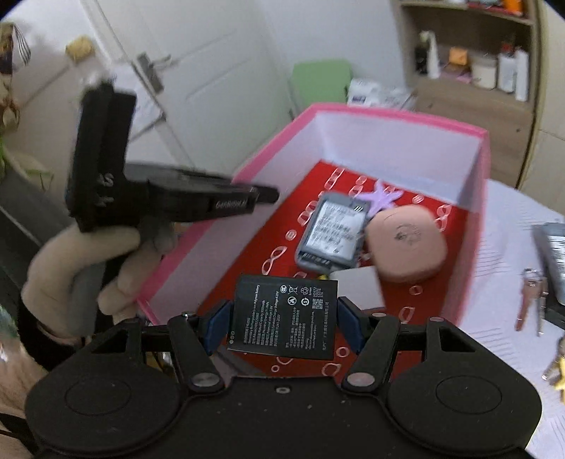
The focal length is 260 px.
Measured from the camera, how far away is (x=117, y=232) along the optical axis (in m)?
0.143

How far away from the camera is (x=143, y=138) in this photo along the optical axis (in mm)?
931

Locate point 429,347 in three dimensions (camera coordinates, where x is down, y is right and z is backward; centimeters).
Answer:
(3.1, 4.5, -6.7)

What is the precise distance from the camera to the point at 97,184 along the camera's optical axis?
118 mm

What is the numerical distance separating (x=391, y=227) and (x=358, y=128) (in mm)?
127

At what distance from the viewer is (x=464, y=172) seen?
229mm

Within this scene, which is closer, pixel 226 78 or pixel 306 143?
pixel 306 143

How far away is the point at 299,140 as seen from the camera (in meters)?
0.294

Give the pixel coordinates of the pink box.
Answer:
[475, 226]

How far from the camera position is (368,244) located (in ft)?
0.777

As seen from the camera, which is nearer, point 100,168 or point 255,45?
point 100,168

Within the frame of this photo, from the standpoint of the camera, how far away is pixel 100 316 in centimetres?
16.1

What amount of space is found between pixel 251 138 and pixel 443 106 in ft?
3.270

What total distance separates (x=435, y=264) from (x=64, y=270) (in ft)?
0.945

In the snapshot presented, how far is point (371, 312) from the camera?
20.7 cm

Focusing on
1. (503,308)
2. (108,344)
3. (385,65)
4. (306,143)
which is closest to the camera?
(108,344)

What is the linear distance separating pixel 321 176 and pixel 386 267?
153mm

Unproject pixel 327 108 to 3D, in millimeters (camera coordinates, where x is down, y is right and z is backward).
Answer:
(-162, 54, -282)
